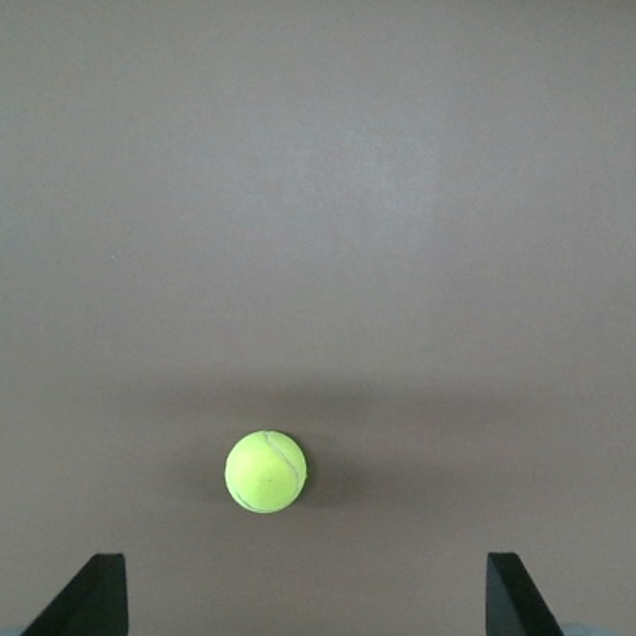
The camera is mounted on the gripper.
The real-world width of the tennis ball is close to sixty-six millimetres.
